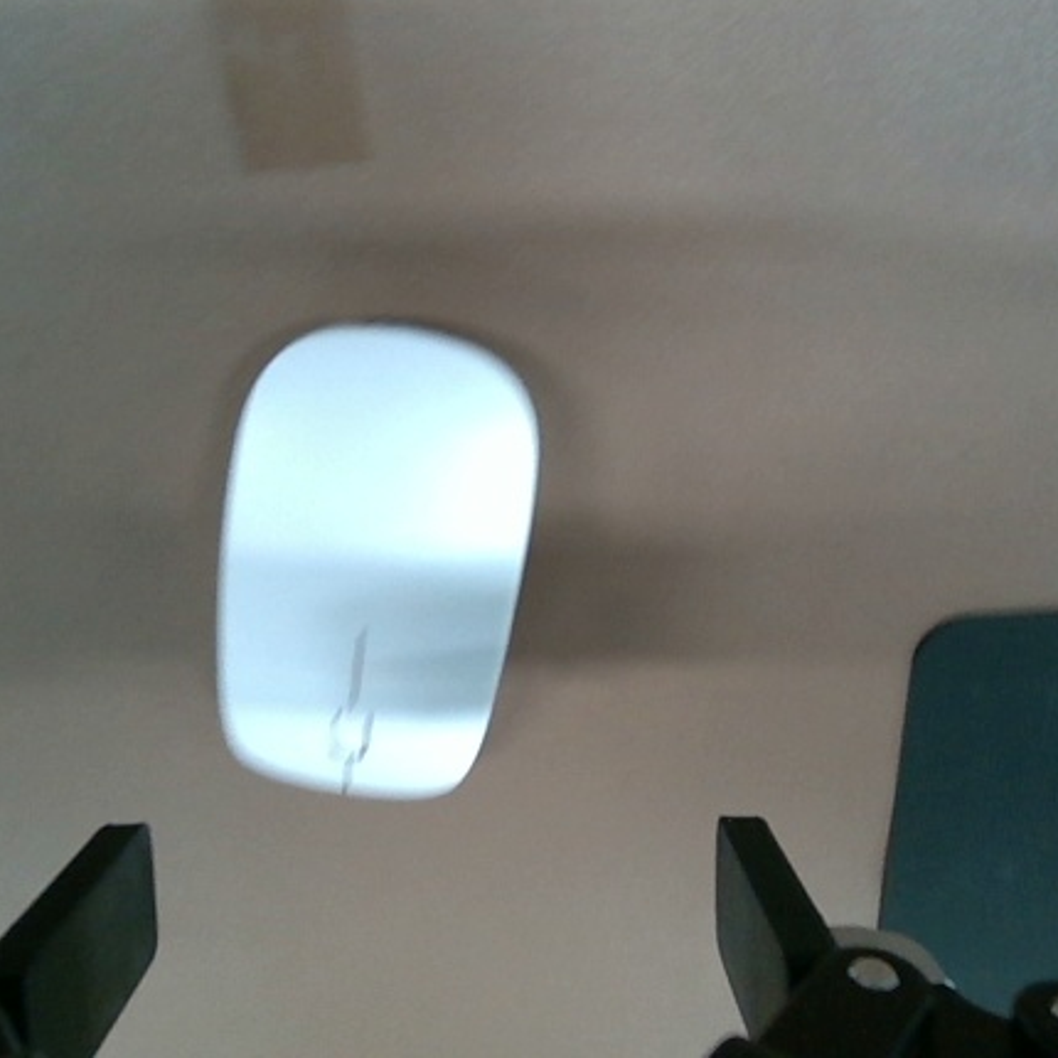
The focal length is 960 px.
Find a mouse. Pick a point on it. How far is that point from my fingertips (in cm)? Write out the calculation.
Where the fingertips would meet: at (439, 838), depth ≈ 16.4 cm
Mouse: at (380, 493), depth ≈ 19.5 cm
Forward = object depth - fingertip depth = 19.5 - 16.4 = 3.1 cm
Right of the fingertips ≈ -1.4 cm
Down from the fingertips ≈ -5.9 cm
Total distance = sqrt(forward^2 + right^2 + down^2) = sqrt(3.1^2 + (-1.4)^2 + (-5.9)^2) = 6.8 cm
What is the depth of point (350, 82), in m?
0.172
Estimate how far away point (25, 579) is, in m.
0.218
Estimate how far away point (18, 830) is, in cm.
25.0
